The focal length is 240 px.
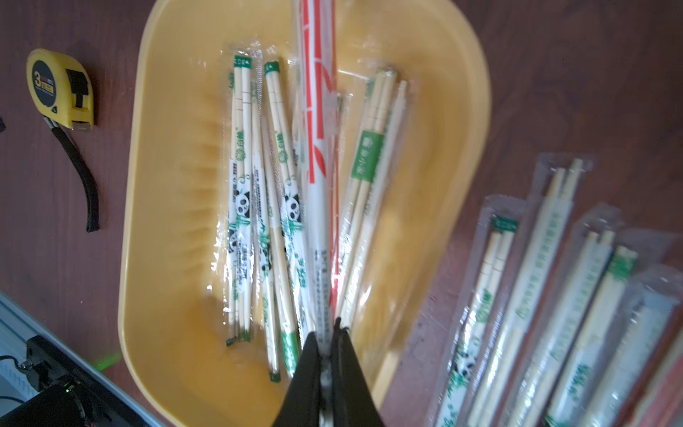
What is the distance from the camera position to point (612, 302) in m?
0.128

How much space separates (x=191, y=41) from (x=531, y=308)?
23.9 centimetres

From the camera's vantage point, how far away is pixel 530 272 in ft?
0.448

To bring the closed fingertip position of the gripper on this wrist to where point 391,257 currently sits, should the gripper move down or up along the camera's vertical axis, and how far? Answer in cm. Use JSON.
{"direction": "up", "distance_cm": 2.3}

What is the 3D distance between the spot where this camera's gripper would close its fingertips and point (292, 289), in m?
0.079

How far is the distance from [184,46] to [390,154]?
0.127m

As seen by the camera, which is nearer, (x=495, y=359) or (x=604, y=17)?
(x=604, y=17)

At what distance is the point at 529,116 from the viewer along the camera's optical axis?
0.128 m

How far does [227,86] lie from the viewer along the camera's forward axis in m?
0.163

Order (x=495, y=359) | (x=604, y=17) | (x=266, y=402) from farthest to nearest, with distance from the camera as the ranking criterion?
(x=266, y=402) > (x=495, y=359) > (x=604, y=17)

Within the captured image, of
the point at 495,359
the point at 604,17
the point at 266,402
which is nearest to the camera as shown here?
the point at 604,17

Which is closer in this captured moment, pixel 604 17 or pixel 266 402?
pixel 604 17

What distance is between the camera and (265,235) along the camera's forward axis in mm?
167

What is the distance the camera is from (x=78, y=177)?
0.779ft

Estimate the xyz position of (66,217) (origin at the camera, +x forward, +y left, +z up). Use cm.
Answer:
(25.2, 28.1, -0.6)

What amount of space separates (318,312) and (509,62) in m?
0.153

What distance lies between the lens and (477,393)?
0.513 feet

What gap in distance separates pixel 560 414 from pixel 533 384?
0.063ft

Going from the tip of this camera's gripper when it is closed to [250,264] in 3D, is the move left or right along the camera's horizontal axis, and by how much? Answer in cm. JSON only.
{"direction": "left", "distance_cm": 6.3}

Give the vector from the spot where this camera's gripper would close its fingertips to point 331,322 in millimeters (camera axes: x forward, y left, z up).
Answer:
(-19, 1, 18)

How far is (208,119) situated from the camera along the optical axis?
0.527ft

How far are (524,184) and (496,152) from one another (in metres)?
0.023

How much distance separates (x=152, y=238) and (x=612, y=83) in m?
0.269

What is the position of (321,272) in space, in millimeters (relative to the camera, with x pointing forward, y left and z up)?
(75, 3, -18)

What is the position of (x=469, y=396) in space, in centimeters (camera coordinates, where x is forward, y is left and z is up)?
(15.9, -9.1, -11.5)

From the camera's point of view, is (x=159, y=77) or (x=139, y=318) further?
(x=139, y=318)

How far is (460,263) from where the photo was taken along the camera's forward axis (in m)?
0.148
